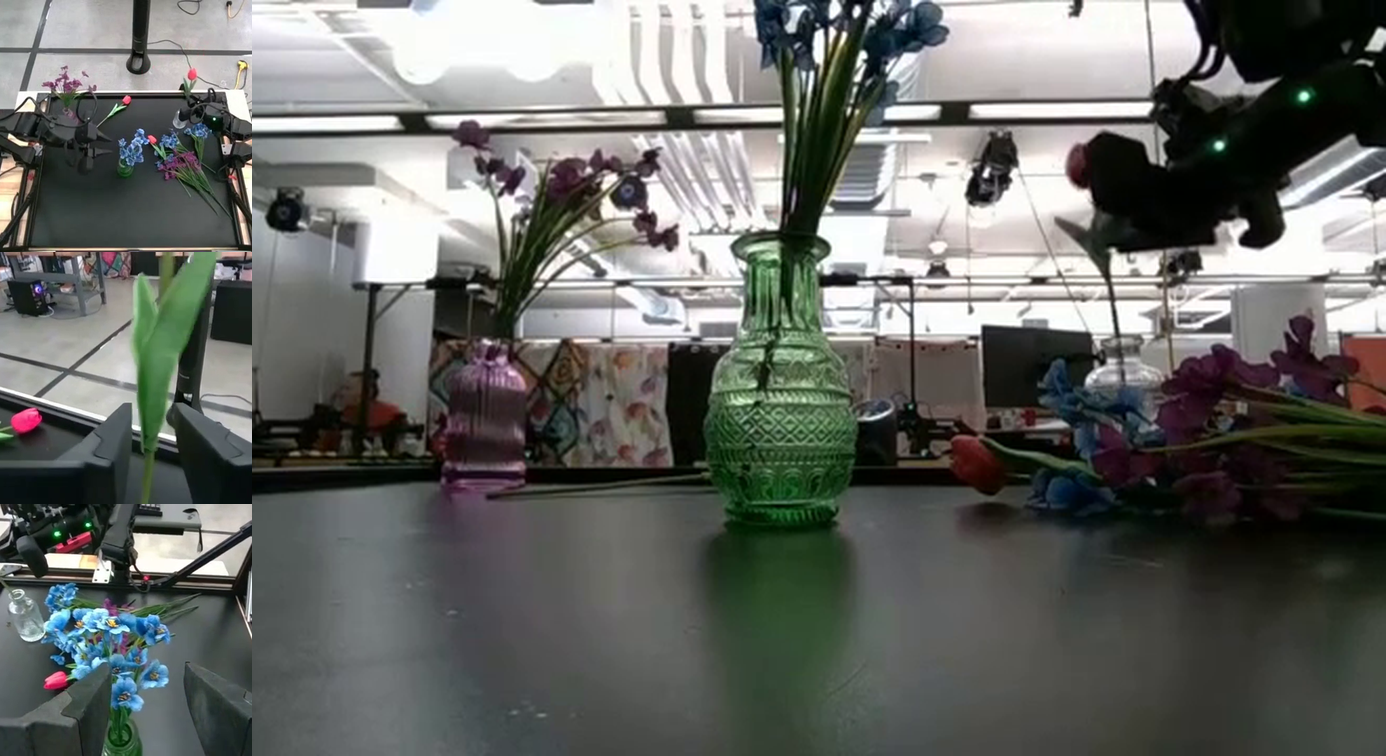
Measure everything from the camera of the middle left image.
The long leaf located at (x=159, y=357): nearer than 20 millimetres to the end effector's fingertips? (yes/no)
no

